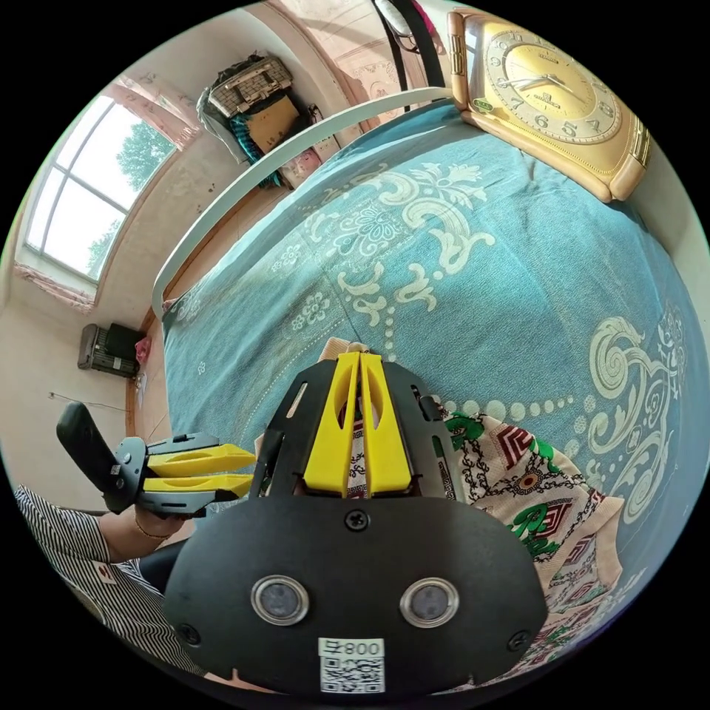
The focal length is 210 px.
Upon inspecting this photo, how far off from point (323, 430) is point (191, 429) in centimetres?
35.4

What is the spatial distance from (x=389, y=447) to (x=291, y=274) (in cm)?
26.7

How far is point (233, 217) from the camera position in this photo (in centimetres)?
173.9

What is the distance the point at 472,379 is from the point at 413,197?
0.243 metres

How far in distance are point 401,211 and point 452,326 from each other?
0.168 metres

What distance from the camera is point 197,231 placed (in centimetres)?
28.8

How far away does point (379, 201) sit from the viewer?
237mm

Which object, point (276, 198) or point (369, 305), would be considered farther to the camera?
point (276, 198)

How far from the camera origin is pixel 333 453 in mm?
67

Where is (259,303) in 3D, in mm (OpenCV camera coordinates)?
(-138, -83, 277)

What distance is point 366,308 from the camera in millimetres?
211

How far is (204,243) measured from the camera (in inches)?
71.42

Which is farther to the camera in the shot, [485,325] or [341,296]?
[341,296]

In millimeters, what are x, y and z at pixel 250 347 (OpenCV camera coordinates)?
(-140, -18, 260)

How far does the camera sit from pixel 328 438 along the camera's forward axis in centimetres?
7.2

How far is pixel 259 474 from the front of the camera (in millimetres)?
62

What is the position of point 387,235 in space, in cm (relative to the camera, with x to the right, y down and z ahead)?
(4.0, -15.0, 22.1)

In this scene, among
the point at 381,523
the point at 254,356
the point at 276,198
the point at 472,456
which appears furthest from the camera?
the point at 276,198

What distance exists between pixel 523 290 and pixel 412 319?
4.56 inches

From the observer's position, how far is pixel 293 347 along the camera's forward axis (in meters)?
0.236

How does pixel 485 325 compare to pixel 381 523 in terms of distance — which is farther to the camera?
pixel 485 325

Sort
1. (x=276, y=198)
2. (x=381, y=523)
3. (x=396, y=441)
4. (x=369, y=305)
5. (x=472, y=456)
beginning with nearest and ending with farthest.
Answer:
1. (x=381, y=523)
2. (x=396, y=441)
3. (x=472, y=456)
4. (x=369, y=305)
5. (x=276, y=198)

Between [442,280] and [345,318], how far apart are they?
0.351 feet
